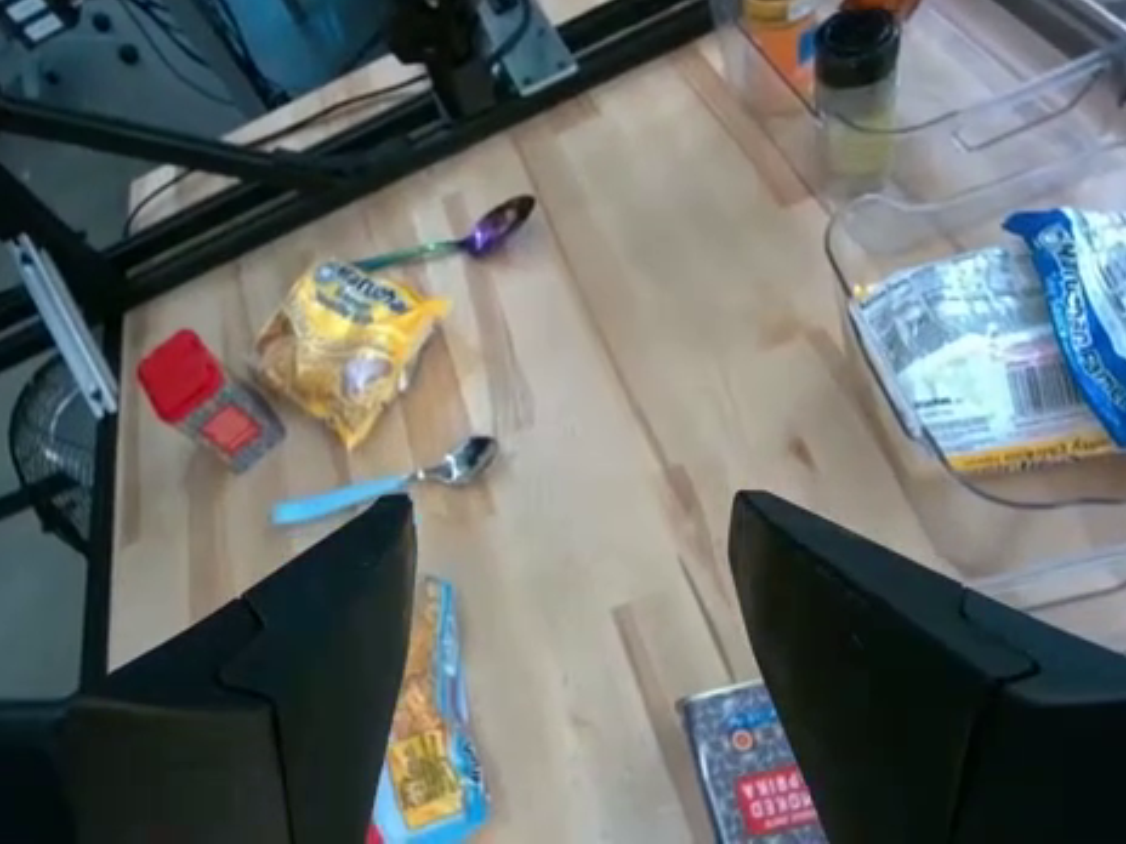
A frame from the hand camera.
Drawing a vertical divider line midway between the spoon at pixel <467, 459> and the red lid at pixel <175, 372>, which side of it is the red lid at pixel <175, 372> on, left or right?
left

Seen from the camera, is the motion left or right when the hand shifts sideways from where the red lid at pixel <175, 372> is to where the spoon at pixel <467, 459> is?
right

If you stood in front of the camera, facing it, which way, left or right, would you turn your head to look straight at the red-lidded spice jar at pixel <209, 406>?
right

